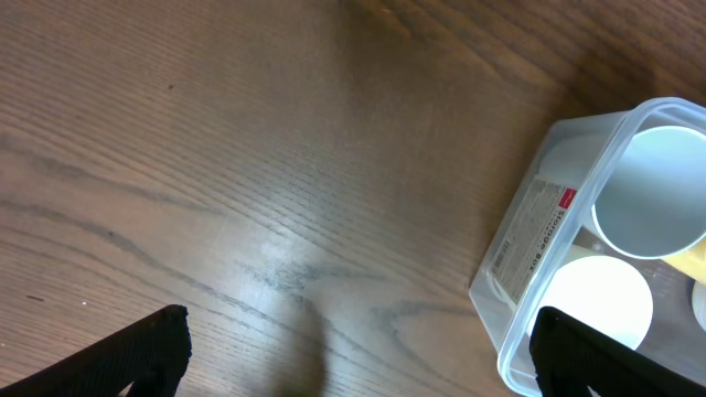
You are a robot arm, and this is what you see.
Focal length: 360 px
* **side shift to align with the container seen at (547, 213):** 121 mm to the right.
* **fingers to the container seen at (547, 213) forward along the gripper's pointing direction:** 126 mm.
* **TCP to the yellow cup along tool axis:** 111 mm.
* **L/R offset from the gripper to the yellow cup:** 207 mm to the right.
